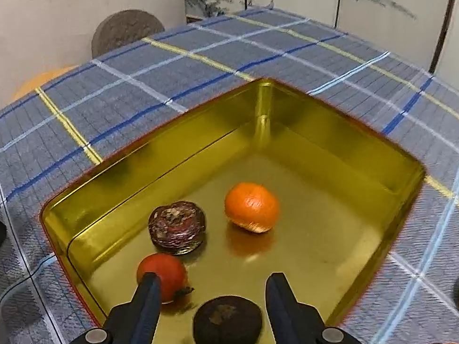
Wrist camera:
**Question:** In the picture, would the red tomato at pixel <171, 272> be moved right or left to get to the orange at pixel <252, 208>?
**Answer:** right

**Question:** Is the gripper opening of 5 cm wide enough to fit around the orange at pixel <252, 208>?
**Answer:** yes

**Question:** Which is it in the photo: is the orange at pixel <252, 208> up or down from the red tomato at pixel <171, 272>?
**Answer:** up

